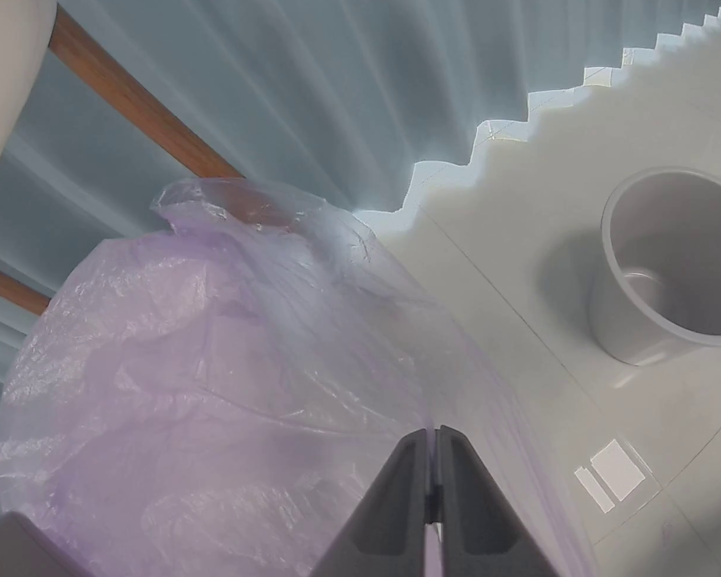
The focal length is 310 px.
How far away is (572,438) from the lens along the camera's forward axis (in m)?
0.35

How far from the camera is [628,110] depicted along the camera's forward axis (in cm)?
50.0

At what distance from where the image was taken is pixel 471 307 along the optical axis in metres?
0.52

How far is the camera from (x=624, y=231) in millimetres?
310

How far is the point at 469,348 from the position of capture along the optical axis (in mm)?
492

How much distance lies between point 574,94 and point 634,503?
934 millimetres

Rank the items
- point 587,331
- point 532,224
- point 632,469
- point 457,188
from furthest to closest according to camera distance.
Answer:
1. point 457,188
2. point 532,224
3. point 587,331
4. point 632,469

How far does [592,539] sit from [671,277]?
43.5cm

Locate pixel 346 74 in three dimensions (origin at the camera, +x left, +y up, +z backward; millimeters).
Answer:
(34, 334, -421)

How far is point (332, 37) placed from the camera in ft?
1.23

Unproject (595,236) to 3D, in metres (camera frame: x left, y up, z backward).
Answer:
(-0.428, 0.095, -0.449)

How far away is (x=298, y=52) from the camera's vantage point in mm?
355

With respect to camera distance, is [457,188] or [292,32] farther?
[457,188]

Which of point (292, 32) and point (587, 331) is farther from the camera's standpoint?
point (587, 331)

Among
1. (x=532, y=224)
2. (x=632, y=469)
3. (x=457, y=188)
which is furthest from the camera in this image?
(x=457, y=188)

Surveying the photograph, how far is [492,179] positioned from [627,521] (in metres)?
0.69

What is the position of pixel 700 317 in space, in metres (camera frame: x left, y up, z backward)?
(-0.477, -0.049, -0.264)

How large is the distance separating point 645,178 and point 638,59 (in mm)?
818

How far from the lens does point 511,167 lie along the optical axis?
0.60m

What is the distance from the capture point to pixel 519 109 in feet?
1.88

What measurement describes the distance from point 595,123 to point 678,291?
470 millimetres

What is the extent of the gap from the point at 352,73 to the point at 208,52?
0.22 meters
